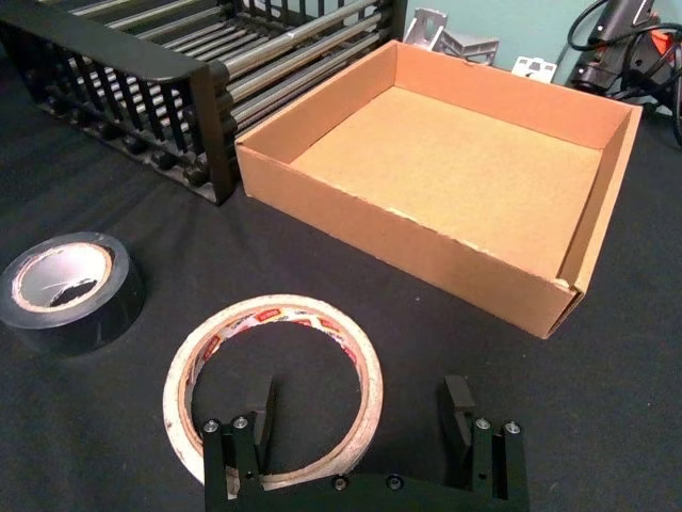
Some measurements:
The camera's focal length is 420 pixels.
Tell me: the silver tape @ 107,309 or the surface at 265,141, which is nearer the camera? the silver tape @ 107,309
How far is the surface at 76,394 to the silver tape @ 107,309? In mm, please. 38 millimeters
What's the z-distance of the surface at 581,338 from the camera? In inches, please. 8.2 inches
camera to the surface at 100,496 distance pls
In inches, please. 6.2 inches
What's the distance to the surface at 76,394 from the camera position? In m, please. 0.184 meters
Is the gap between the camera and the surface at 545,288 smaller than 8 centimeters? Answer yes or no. no
